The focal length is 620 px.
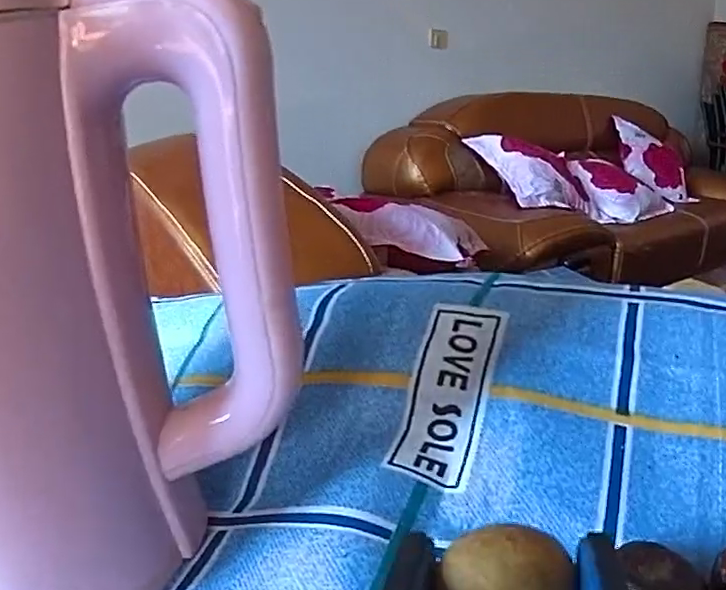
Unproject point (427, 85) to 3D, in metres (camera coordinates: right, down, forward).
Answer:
(0.243, -0.918, 2.564)

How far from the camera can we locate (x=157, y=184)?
3.359 feet

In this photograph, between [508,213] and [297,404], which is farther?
[508,213]

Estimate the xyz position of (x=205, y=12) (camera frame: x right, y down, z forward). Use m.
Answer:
(-0.048, -0.081, 0.160)

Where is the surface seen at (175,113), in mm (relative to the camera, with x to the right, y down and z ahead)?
(-673, -640, 2019)

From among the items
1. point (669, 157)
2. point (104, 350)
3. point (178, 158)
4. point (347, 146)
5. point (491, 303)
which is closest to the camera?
point (104, 350)

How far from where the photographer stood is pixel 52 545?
175 millimetres

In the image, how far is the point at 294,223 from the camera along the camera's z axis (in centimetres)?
100.3

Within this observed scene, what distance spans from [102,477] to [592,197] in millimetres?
2302

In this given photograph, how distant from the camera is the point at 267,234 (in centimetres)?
18.6

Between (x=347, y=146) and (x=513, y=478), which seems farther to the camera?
(x=347, y=146)

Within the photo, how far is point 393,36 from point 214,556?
2486 millimetres

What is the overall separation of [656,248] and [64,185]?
2.245 m

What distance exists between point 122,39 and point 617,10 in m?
3.638

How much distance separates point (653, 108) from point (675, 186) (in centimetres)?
81.3

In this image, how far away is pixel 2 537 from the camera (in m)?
0.165

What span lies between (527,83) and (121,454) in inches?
118.49

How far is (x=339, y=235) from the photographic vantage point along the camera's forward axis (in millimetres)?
994

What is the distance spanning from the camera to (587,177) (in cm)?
229.9

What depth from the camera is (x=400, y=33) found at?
241.8cm

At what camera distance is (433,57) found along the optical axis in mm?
2543

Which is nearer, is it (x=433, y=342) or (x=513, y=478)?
(x=513, y=478)

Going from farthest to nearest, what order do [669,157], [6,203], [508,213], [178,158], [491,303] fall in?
[669,157] > [508,213] > [178,158] > [491,303] > [6,203]
